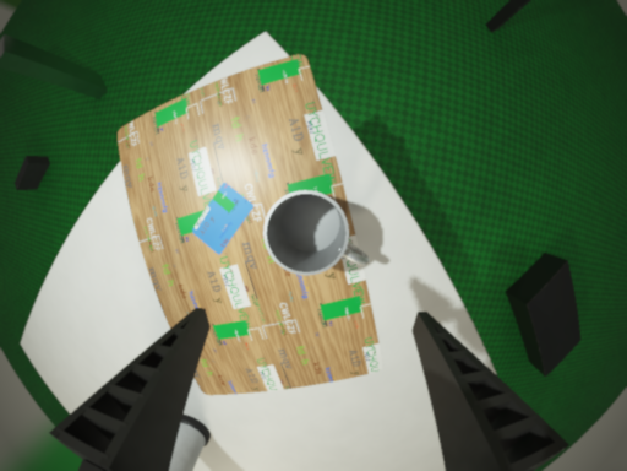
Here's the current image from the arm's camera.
What is the depth value of point <314, 177>? Roughly 337 mm
How far is the mug at <309, 233> to point <146, 259>? Roughly 260 mm
What's the depth of the mug at <309, 233> in this frame? Roughly 344 mm
If you measured from the camera, how much farther would point <494, 331> be than the card at <222, 217>? Roughly 910 mm
Guess how far point <468, 34> is from the lens. Roughly 1005 mm
In terms of distance to the camera, which is greater: point <71, 134> or point <146, 259>? Point <71, 134>
What's the range from the camera to point <326, 64>? Roughly 1080 mm
